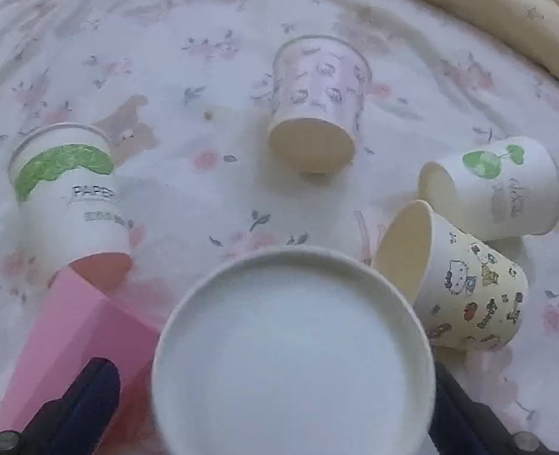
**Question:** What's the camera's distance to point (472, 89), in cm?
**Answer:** 28.6 centimetres

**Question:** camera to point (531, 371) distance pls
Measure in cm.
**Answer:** 17.8 centimetres

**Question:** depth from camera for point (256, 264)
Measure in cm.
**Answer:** 7.9 centimetres

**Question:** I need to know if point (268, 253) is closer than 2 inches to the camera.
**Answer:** no

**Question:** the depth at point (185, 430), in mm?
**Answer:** 62 millimetres

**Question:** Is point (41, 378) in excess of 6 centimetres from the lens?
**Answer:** yes

